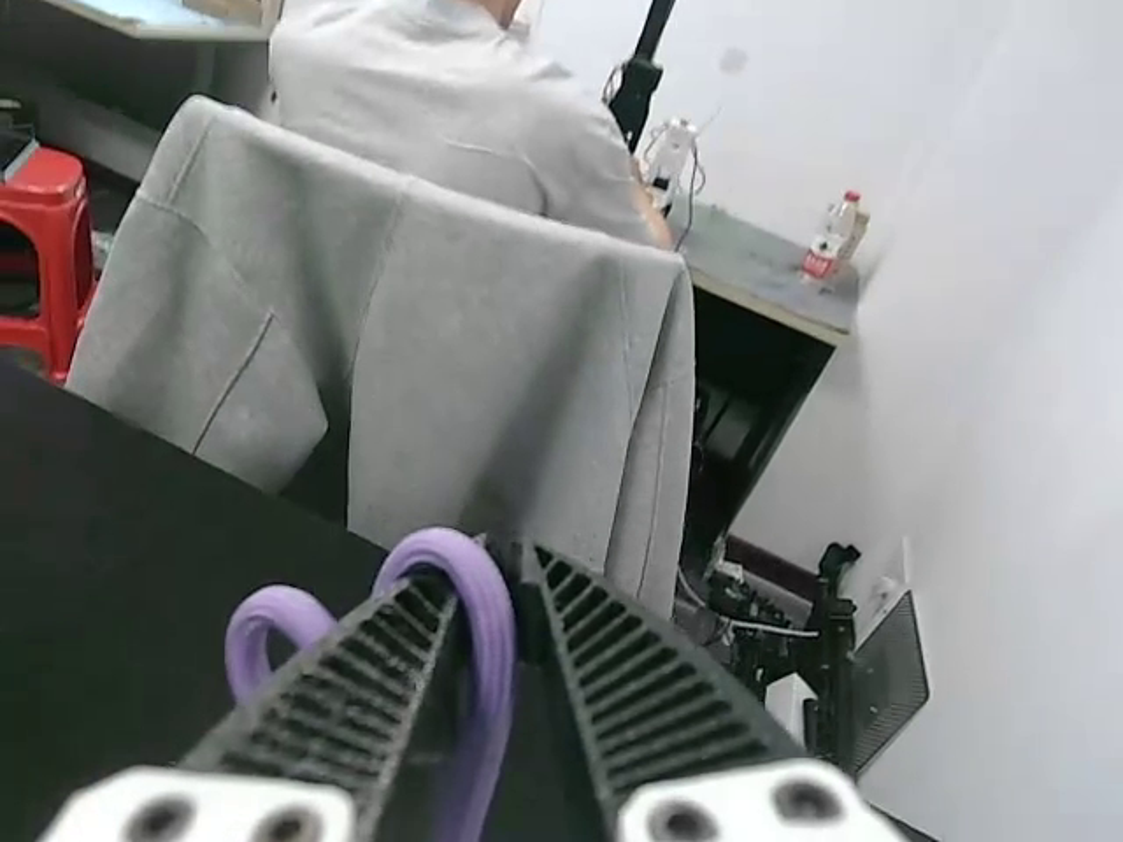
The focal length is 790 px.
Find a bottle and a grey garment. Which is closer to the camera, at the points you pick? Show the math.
Bottle: at (836, 241), depth ≈ 178.3 cm
Grey garment: at (299, 290), depth ≈ 70.2 cm
Compare the depths: 70.2 < 178.3
Closer to the camera: grey garment
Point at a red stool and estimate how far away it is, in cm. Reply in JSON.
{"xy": [44, 202], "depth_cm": 152.1}
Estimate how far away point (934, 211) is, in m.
1.71
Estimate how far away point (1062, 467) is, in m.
1.12
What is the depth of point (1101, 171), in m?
1.34
